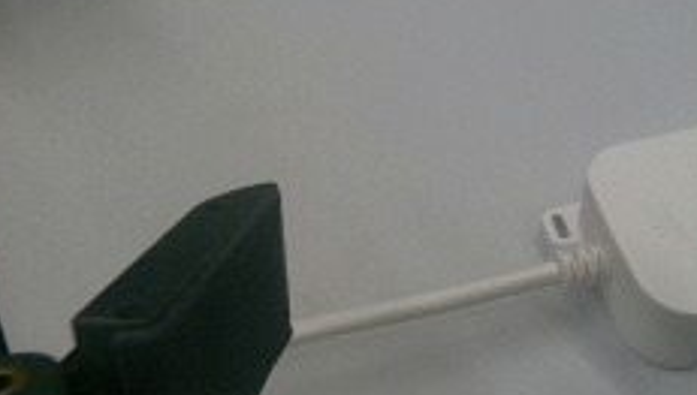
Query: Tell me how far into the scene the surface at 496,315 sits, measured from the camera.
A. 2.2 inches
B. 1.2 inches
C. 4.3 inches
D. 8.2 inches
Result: D
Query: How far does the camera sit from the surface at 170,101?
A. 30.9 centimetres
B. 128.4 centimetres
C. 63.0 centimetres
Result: A
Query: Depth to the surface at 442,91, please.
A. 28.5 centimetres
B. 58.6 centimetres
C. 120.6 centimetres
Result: A
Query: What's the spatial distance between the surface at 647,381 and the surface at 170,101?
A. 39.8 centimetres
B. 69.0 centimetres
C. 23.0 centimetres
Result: C
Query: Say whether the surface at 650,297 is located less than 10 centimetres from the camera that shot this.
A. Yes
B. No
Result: B
